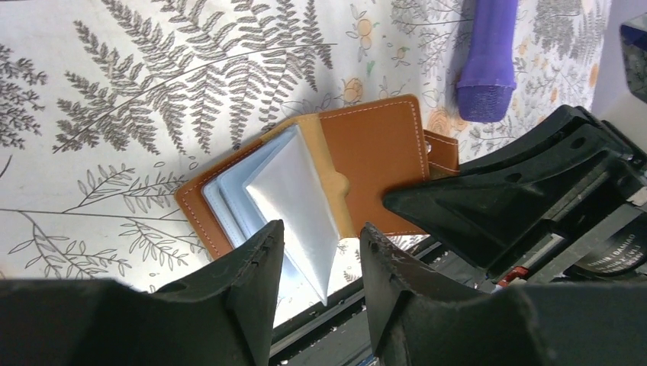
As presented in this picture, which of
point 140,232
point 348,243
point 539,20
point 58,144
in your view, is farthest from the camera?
point 539,20

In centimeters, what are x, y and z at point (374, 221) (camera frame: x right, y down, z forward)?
(3.5, 2.5, 23.5)

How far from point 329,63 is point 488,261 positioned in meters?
0.163

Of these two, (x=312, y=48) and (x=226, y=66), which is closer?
(x=226, y=66)

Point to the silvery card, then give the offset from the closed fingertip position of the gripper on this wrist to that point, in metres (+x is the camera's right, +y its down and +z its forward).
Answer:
(294, 198), offset (-0.016, -0.011, 0.047)

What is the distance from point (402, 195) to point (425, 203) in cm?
1.5

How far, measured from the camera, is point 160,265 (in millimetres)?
175

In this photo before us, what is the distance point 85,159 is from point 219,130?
63mm

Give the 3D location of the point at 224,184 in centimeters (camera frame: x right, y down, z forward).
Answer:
(-5.3, -0.1, 17.2)

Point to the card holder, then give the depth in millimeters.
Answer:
(382, 149), 201 millimeters

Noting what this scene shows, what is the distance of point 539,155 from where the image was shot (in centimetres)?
18.0

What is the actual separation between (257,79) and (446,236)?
0.154 meters

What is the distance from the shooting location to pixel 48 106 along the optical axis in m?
0.133

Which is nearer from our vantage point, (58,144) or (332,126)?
(58,144)

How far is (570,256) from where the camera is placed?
0.176 meters

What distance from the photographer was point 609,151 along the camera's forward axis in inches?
6.03

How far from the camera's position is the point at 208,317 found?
5.2 centimetres

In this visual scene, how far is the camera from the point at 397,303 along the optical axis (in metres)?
0.068

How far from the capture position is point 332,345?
10.98 inches
